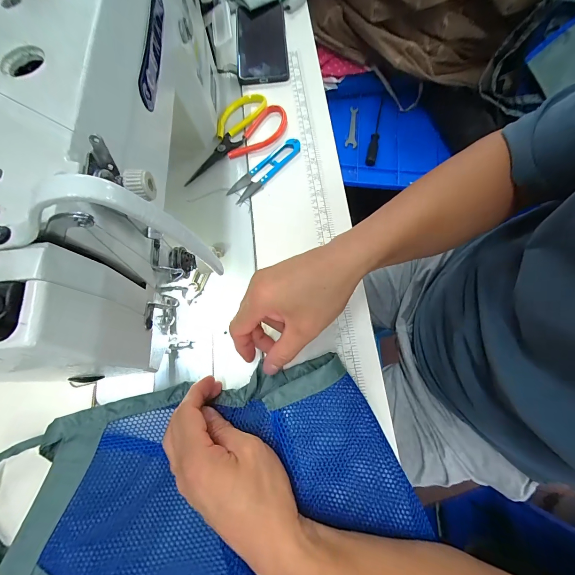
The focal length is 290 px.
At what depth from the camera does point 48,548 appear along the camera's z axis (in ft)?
0.81

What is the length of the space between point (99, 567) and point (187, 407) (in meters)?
0.15

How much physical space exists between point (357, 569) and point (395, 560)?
0.03 metres

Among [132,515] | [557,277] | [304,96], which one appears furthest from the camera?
[304,96]

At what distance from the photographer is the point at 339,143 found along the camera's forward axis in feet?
2.38

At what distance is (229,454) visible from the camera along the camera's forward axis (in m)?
0.22

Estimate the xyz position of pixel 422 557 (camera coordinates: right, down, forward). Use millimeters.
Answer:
(102, 204, 218)

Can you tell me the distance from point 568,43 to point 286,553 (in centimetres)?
92.7

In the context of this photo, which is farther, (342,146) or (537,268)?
(342,146)

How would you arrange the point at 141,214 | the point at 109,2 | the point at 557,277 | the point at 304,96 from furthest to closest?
the point at 304,96
the point at 557,277
the point at 109,2
the point at 141,214

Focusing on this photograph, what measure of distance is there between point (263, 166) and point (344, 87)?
53.1 cm

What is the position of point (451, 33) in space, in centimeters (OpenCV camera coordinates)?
(35.9, -55.8, 63.4)

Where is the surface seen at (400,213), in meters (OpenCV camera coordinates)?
(0.112, -0.073, 0.286)

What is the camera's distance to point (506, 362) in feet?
0.92

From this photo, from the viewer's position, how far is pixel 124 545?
253 millimetres

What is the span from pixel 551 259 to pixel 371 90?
2.406 feet

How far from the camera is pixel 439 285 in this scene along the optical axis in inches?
16.84

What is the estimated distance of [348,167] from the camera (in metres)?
0.70

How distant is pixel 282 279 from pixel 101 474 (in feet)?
0.82

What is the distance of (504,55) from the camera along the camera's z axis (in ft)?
2.15

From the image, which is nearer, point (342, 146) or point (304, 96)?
point (304, 96)

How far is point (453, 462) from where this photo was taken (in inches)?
15.83
